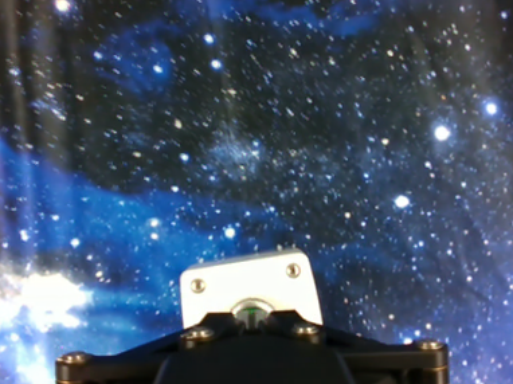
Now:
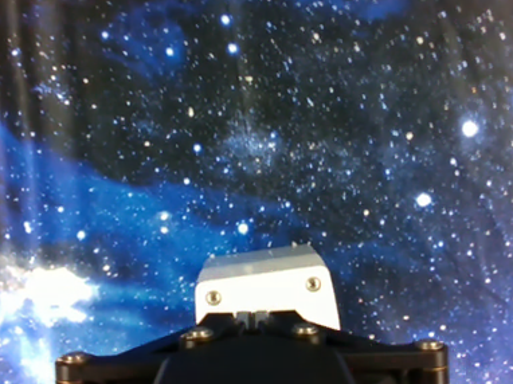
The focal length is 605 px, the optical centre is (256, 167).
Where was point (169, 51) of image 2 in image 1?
[157, 68]
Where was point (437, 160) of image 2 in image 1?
[412, 163]
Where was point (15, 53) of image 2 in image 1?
[14, 72]
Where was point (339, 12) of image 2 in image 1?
[314, 30]
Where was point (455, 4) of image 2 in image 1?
[422, 20]
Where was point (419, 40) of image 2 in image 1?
[389, 53]
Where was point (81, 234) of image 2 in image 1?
[75, 241]
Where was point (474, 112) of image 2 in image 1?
[445, 117]
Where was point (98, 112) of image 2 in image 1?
[91, 126]
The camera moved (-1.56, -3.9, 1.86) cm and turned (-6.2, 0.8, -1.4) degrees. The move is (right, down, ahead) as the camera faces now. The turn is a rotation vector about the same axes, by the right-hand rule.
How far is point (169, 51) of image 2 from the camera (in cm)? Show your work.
Match in image 1: (157, 68)
Lens distortion: small
Corrected for the turn = (157, 68) rotated by (6.2, -0.8, 1.4) degrees = (149, -4)
Parallax in y = -4 - 51 = -55 px
Pixels from centre = -4 - 167 = -171 px
Depth = (focal length * move down - pixels from centre * move ahead) / parallax = (605 * (-3.9) - (-171) * 1.86) / (-55) = (-2359.5 - (-318.06)) / (-55) = -2041.44 / (-55) = 37.1 cm
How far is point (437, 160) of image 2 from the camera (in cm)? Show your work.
Match in image 1: (412, 163)
Lens distortion: small
Corrected for the turn = (412, 163) rotated by (6.2, -0.8, 1.4) degrees = (405, 101)
Parallax in y = 101 - 160 = -59 px
Pixels from centre = 101 - 167 = -66 px
Depth = (focal length * move down - pixels from centre * move ahead) / parallax = (605 * (-3.9) - (-66) * 1.86) / (-59) = (-2359.5 - (-122.76)) / (-59) = -2236.74 / (-59) = 37.9 cm
